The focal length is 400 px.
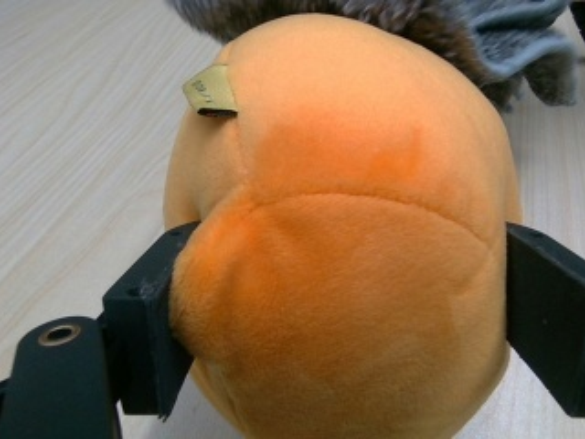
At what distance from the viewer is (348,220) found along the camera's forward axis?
0.067 m

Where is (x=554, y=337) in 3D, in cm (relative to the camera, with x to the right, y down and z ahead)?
(5.0, 2.2, 7.2)

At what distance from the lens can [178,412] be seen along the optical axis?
14.9 cm

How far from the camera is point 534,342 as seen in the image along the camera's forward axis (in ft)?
0.255

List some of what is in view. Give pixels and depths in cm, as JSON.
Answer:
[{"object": "small tan fabric tag", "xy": [211, 88], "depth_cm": 7.7}]

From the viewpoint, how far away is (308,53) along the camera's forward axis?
0.253ft

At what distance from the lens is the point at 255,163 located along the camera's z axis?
7.0 cm

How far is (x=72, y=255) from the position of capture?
0.205 m

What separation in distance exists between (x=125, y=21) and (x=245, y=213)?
395 millimetres

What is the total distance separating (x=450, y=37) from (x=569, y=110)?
15.9 cm

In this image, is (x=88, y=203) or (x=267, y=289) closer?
(x=267, y=289)

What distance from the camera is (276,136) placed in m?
0.070

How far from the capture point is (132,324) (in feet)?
0.220

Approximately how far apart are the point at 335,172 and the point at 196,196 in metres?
0.031

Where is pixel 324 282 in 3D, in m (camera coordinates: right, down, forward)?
(0.005, 0.011, 0.067)

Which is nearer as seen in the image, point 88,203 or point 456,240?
point 456,240

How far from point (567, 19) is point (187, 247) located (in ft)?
1.221

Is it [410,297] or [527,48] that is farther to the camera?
[527,48]
